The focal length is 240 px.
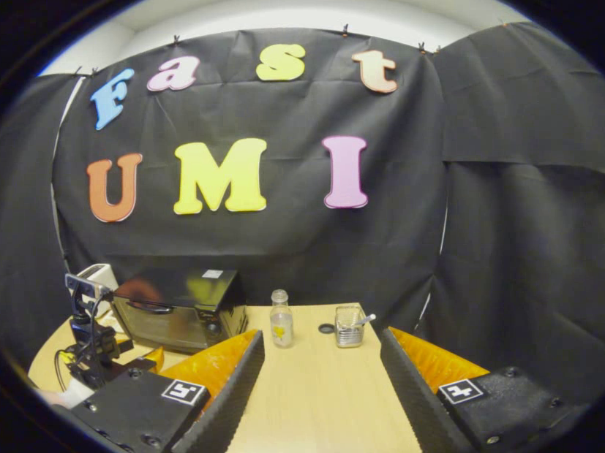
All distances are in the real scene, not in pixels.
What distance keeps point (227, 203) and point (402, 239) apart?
688 millimetres

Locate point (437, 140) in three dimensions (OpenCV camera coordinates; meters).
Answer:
(0.552, -0.423, 0.808)

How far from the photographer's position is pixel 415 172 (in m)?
0.84

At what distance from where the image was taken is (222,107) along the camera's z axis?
770 mm

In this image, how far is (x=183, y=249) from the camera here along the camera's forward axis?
83.1cm

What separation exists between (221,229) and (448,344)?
1.06 meters

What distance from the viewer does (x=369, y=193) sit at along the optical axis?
2.767 feet

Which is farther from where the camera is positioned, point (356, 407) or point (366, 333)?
point (366, 333)

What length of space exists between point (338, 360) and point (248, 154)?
0.80 metres

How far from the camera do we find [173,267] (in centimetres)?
82.6

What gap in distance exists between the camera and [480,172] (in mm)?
635

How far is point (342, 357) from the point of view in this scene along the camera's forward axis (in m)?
0.51

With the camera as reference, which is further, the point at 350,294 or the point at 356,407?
the point at 350,294

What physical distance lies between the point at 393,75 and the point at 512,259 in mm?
945

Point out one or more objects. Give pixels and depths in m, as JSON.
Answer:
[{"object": "oven", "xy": [178, 309], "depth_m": 0.450}]

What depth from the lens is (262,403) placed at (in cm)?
35.8

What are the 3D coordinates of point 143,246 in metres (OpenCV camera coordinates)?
(-0.654, 0.078, 0.802)

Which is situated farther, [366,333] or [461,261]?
[461,261]
